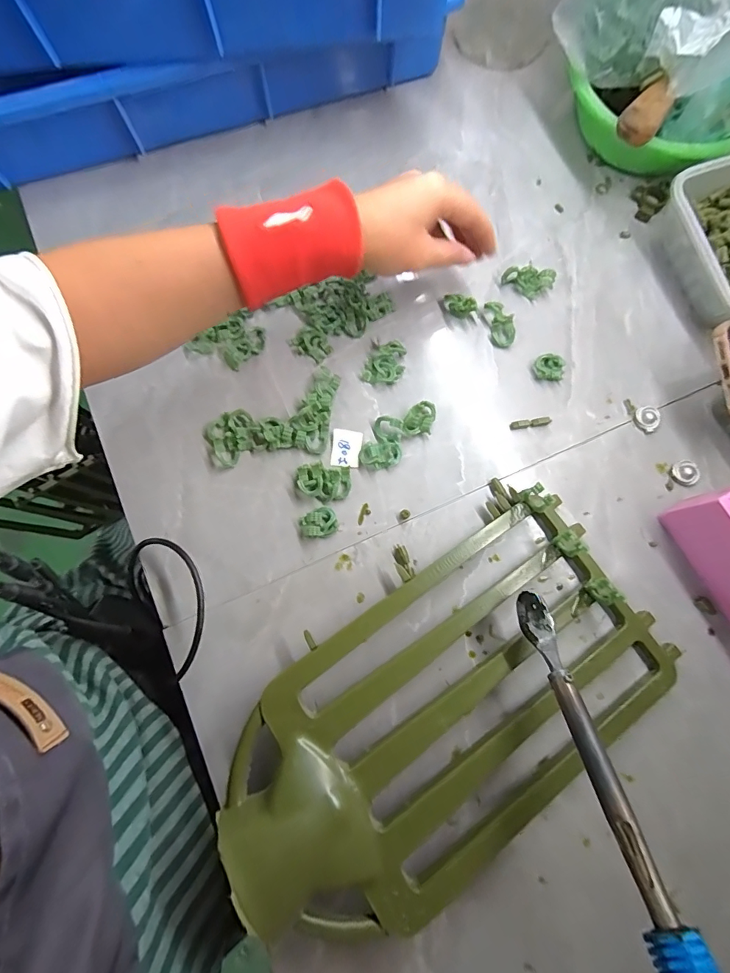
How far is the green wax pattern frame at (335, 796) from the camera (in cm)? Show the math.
Opposite edges: (233, 904), (620, 592)
Real size ≈ 35.5 cm
Size in pixels = √((620 − 233)² + (904 − 592)²) = 497 px
Focal length ≈ 430 px
Depth = focal length × real size ÷ size in pixels = 430 × 35.5 ÷ 497 = 30.7 cm
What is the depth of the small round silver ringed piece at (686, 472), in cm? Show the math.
Opposite edges: (669, 473), (700, 473)
Real size ≈ 2.7 cm
Size in pixels = 700 − 669 = 31 px
Depth = focal length × real size ÷ size in pixels = 430 × 2.7 ÷ 31 = 37.5 cm
